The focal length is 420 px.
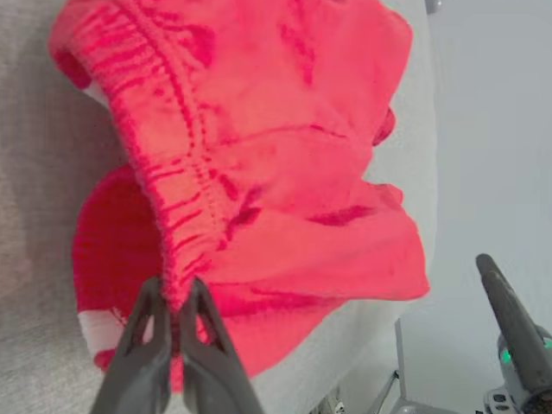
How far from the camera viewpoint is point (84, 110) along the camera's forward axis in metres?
0.16

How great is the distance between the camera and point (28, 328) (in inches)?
5.23

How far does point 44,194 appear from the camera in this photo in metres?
0.14

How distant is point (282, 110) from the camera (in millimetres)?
148

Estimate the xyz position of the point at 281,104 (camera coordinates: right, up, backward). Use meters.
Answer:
(0.001, 0.033, -0.147)

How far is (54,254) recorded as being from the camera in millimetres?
143

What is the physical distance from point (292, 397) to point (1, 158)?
0.26 m

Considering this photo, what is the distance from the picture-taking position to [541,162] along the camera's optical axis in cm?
98.8

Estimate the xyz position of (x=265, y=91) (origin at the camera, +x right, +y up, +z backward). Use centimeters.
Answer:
(-0.4, 3.7, -14.3)

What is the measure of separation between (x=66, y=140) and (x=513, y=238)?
104.8cm

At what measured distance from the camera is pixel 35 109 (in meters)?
0.14

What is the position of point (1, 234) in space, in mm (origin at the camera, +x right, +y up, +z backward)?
(-90, -8, -125)

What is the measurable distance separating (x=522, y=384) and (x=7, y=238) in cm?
31.9

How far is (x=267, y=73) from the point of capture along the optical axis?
0.14 meters

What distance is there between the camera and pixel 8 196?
0.13m
